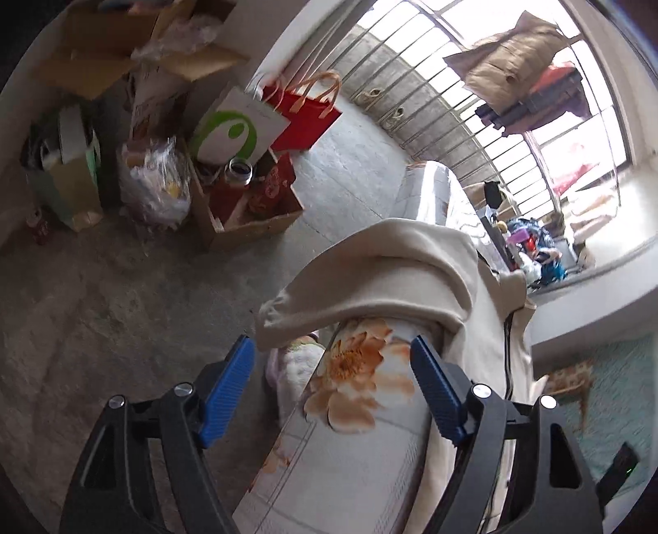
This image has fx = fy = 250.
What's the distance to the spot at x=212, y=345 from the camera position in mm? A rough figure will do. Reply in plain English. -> The distance from the camera to the spot at x=212, y=345 is 532 millimeters.
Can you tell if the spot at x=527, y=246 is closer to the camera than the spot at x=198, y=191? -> nope
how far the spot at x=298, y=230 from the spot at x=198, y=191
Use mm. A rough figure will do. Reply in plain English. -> Taking depth into account, the spot at x=298, y=230 and the spot at x=198, y=191 are 372 millimeters apart.
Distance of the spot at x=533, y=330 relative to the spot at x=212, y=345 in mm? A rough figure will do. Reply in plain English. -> The actual distance between the spot at x=212, y=345 and the spot at x=533, y=330 is close to 1904 millimeters.
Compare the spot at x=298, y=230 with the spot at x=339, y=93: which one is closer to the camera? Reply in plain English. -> For the spot at x=298, y=230 versus the spot at x=339, y=93, closer to the camera is the spot at x=298, y=230.
